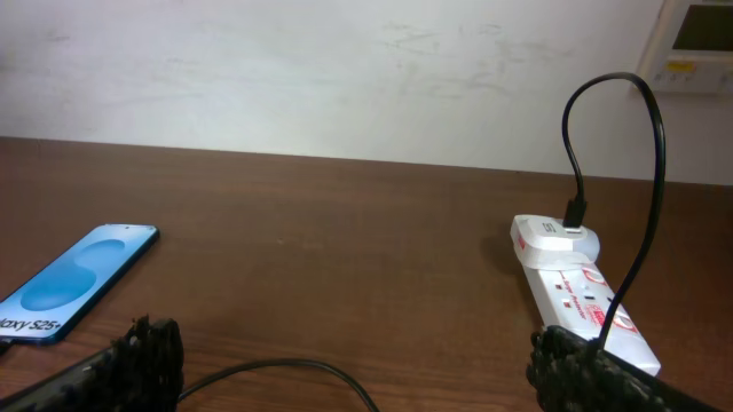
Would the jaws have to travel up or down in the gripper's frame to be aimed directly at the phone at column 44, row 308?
down
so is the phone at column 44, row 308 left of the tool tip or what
yes
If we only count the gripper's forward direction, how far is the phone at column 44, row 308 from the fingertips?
about 0.171 meters
